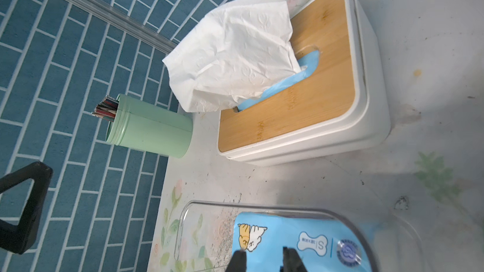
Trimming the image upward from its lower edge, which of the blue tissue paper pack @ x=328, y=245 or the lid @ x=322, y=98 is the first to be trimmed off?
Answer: The blue tissue paper pack
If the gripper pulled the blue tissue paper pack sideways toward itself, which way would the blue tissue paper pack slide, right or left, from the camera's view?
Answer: Left
